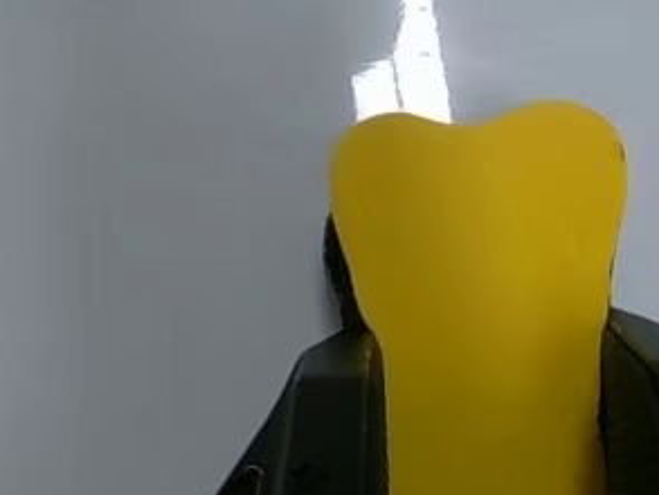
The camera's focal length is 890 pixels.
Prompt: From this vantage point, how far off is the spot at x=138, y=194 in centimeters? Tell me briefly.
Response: It's 11.7 cm away.

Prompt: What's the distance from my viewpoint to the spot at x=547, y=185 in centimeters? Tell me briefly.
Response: Approximately 9.7 cm.

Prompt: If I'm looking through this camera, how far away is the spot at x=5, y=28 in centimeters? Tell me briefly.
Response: 12.3 cm, roughly.

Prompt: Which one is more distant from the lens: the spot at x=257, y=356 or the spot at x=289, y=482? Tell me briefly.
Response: The spot at x=257, y=356.

